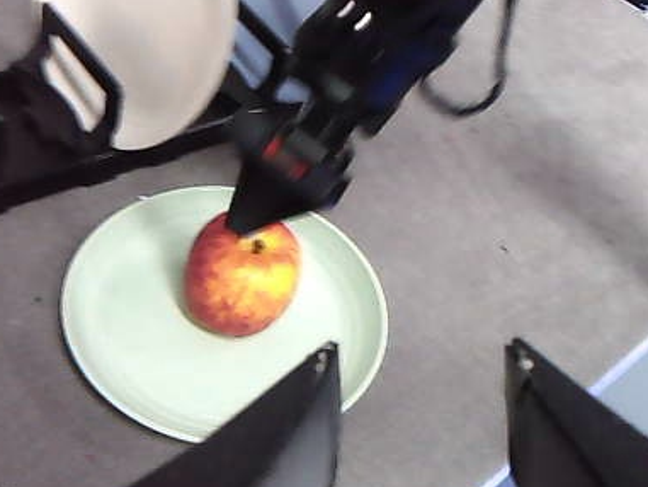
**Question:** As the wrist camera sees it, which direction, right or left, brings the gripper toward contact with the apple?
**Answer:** left

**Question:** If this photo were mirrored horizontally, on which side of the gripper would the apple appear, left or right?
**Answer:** right

